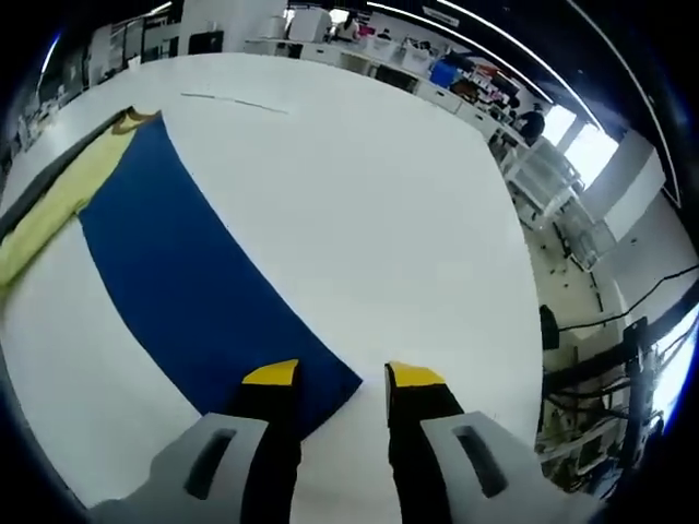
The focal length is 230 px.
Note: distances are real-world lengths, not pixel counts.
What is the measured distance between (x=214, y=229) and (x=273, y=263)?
2.25 inches

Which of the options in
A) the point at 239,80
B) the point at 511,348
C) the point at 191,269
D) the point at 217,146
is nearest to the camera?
the point at 191,269

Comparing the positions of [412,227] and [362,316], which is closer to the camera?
[362,316]

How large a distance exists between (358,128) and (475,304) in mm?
304

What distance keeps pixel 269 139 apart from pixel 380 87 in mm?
557

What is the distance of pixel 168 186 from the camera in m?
0.167

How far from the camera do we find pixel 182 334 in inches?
4.40

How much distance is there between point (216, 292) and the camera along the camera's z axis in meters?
0.134

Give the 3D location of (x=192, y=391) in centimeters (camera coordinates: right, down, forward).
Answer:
(-8.8, 7.4, 9.7)

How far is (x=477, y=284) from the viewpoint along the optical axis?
0.204m

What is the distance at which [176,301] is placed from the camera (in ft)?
0.396

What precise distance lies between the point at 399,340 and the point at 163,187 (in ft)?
0.824

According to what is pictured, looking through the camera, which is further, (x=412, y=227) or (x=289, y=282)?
(x=412, y=227)

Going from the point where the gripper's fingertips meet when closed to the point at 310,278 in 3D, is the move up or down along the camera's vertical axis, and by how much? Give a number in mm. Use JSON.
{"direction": "up", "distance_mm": 44}

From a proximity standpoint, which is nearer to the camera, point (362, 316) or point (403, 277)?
point (362, 316)

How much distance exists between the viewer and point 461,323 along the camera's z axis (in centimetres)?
17.3

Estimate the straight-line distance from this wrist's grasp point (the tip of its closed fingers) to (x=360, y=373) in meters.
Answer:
0.015

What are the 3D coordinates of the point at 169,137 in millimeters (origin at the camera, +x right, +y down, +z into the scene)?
(-242, -174, 213)

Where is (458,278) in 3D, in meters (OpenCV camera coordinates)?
(0.106, 0.015, 0.199)

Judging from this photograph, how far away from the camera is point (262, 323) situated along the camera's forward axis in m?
0.132

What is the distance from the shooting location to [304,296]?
15.2cm

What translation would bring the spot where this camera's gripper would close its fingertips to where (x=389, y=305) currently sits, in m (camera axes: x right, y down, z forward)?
(0.021, -0.025, 0.038)

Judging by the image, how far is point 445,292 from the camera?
18.7 cm

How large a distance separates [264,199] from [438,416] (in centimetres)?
19.8

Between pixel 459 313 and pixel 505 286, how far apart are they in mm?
92

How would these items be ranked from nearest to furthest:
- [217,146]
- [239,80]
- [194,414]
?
[194,414] < [217,146] < [239,80]

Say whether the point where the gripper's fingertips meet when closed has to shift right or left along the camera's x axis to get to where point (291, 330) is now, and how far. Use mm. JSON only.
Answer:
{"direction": "left", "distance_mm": 45}
